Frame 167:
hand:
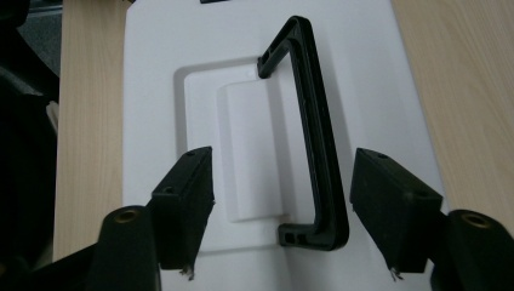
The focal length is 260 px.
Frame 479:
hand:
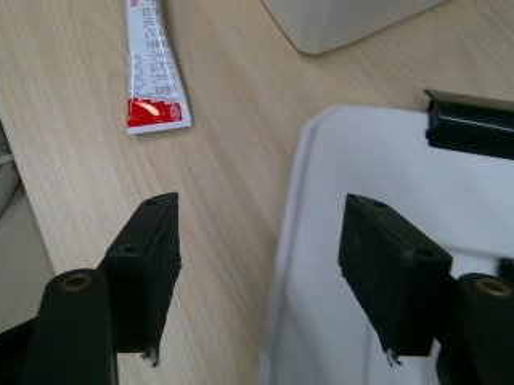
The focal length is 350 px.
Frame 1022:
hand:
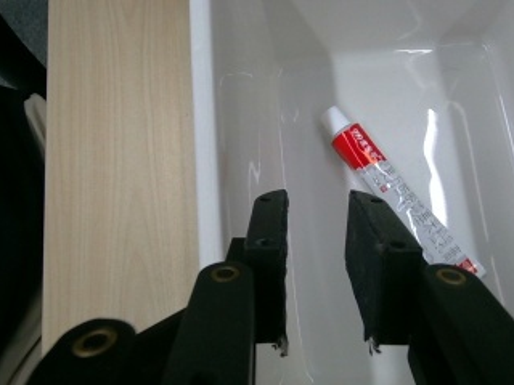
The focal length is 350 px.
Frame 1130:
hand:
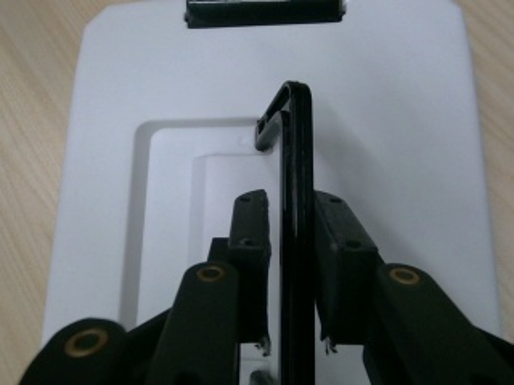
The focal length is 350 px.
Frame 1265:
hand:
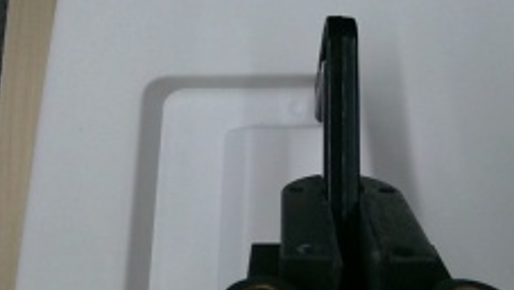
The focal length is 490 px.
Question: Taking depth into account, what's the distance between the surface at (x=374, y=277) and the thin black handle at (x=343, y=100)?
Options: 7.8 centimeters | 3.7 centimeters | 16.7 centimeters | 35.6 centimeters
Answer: 3.7 centimeters

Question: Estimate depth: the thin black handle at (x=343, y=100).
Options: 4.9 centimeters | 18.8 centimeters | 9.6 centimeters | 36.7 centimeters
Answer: 9.6 centimeters

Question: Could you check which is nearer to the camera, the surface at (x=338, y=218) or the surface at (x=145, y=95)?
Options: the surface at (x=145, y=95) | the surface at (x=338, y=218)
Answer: the surface at (x=338, y=218)

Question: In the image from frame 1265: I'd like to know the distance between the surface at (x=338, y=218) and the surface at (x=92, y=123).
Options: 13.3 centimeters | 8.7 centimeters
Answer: 8.7 centimeters

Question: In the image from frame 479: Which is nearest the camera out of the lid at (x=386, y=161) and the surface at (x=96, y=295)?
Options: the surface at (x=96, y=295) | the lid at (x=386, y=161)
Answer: the surface at (x=96, y=295)

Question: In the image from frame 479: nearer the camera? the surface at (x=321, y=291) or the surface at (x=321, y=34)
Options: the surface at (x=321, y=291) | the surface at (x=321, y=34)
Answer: the surface at (x=321, y=291)

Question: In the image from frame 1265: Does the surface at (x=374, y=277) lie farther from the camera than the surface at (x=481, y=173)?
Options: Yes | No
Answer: No

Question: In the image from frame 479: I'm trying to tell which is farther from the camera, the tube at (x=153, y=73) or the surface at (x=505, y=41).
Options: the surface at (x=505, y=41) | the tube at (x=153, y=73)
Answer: the surface at (x=505, y=41)

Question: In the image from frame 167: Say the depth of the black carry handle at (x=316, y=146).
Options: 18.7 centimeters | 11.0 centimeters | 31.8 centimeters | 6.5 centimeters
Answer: 11.0 centimeters

